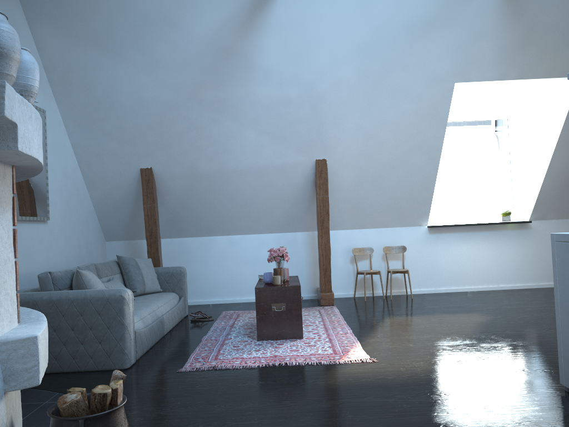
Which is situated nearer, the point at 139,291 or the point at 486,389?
the point at 486,389

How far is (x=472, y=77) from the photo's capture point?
5.60 meters

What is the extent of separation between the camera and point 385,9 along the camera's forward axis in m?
5.10

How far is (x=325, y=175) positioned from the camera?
6.26 m

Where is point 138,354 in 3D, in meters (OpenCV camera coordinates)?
(-1.20, 1.16, 4.05)

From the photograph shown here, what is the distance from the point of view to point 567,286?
2.78 metres

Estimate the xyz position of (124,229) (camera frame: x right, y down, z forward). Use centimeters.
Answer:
(-222, 22, 686)

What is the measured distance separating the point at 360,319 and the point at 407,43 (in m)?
3.02

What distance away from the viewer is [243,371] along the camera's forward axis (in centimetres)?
360

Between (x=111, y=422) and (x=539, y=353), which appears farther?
(x=539, y=353)

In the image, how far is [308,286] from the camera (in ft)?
22.9

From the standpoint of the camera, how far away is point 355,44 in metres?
5.32

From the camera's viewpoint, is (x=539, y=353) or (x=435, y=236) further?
(x=435, y=236)

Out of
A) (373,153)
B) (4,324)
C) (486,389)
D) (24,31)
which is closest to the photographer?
(4,324)

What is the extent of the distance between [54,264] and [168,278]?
49.6 inches

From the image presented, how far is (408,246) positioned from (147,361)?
4.20 m

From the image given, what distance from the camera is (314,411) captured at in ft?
9.03

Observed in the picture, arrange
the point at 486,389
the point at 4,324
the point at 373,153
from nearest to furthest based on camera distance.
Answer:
1. the point at 4,324
2. the point at 486,389
3. the point at 373,153

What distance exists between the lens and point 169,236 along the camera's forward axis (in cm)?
697

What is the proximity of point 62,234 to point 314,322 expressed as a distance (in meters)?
3.03

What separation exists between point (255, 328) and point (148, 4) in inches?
137

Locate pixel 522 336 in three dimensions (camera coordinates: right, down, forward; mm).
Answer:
(2041, 1053, 4233)

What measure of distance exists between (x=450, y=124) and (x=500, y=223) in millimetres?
6523
